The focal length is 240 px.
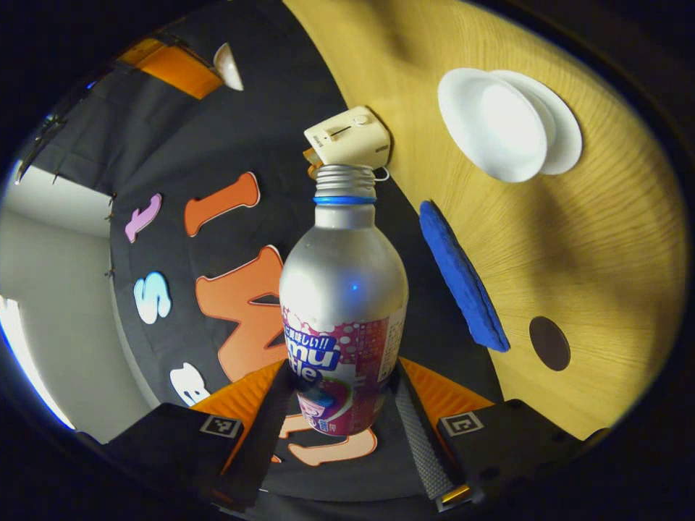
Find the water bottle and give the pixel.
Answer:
(343, 304)

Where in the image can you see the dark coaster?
[549,343]

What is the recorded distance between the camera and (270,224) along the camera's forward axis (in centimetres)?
59.1

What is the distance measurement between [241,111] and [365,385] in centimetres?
78.9

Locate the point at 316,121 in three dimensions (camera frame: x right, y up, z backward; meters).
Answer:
(-0.081, 0.429, -0.521)

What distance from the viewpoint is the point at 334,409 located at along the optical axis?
10.9cm

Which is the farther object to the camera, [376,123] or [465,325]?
[465,325]

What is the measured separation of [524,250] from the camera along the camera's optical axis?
0.203 metres

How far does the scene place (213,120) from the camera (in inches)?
20.40

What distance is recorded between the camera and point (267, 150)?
1.811 ft

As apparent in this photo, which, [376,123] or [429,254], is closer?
[376,123]

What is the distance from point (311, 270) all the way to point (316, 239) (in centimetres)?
1.6

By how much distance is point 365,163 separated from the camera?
0.463 meters

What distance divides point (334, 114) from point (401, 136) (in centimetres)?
28.9

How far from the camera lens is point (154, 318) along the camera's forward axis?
58.9cm

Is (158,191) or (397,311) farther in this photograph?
(158,191)

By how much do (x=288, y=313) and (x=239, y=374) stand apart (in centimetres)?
57.1

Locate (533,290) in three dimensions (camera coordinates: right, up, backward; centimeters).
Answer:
(22.2, -3.9, -20.8)

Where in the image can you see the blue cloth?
(460, 278)

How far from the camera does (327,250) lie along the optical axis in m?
0.097
